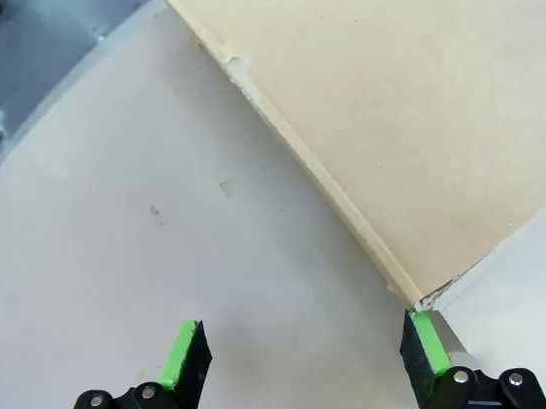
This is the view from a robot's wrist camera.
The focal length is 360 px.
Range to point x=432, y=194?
12.4 centimeters
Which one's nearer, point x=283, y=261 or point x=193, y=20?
Point x=193, y=20
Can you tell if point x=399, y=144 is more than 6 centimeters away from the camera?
Yes
